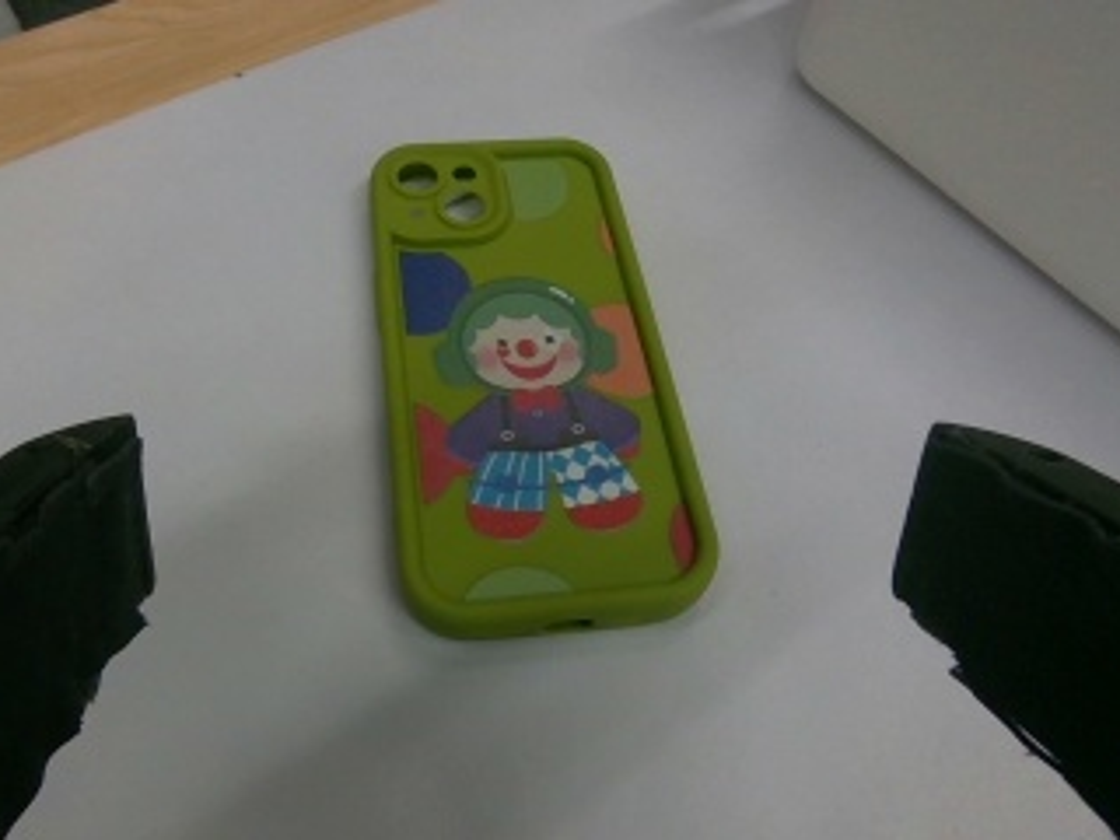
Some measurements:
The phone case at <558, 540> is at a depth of 17.8 centimeters.
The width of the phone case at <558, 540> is 7.3 centimeters.
